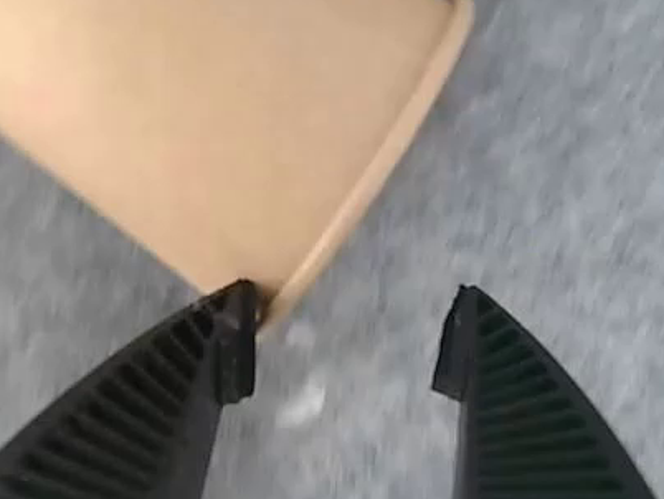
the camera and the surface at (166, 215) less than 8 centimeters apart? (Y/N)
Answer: N
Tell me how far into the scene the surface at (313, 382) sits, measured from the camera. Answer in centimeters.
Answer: 20.1
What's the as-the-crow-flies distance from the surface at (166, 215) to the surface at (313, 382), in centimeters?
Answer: 7.6
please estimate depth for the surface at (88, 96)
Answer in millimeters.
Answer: 134
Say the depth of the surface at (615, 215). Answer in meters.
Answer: 0.190
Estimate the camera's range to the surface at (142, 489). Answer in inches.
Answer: 3.5
